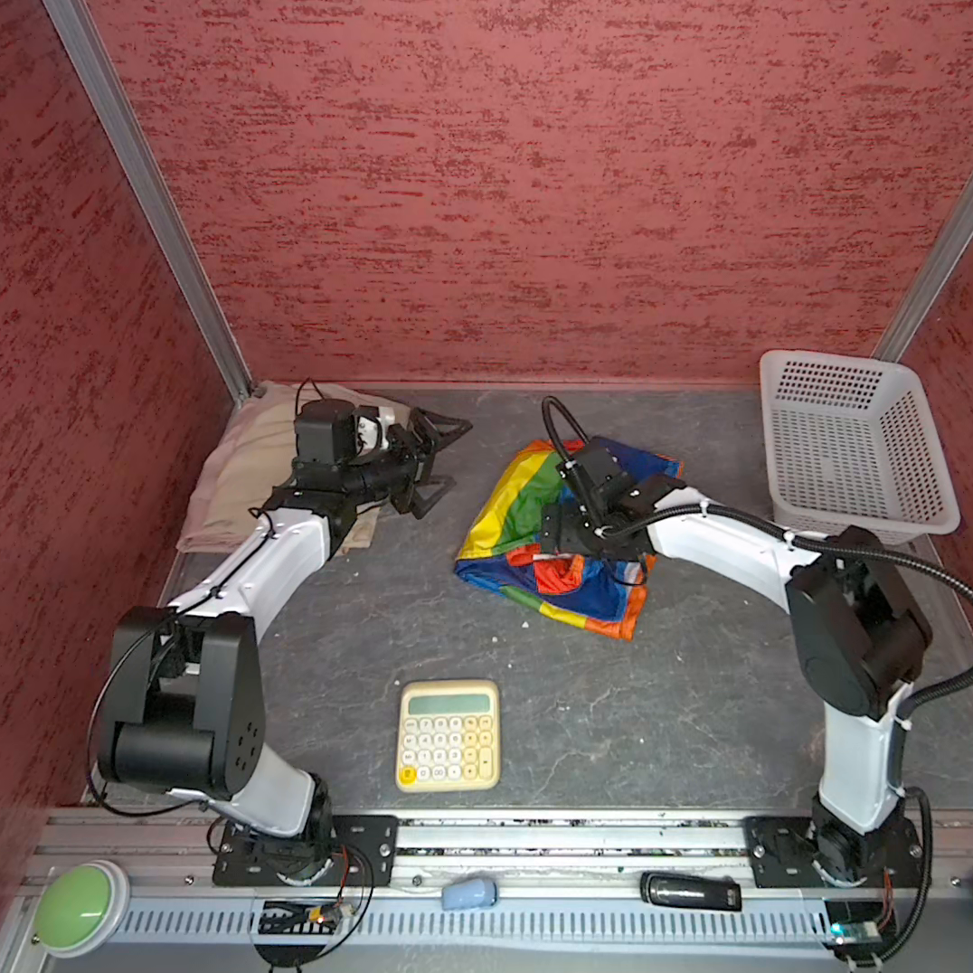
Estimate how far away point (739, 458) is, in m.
1.147
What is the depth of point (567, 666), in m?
0.900
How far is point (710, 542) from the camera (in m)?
0.619
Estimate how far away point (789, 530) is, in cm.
57.9
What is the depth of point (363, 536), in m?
1.006
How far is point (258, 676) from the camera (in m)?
0.485
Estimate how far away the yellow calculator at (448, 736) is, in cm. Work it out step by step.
True size ≈ 12.9 cm
Endpoints: (397, 736), (500, 736)
Apparent size = 500 − 397 = 103 px
Focal length ≈ 650 px
Distance from the camera = focal length × true size / apparent size = 650 × 12.9 / 103 = 81.4 cm
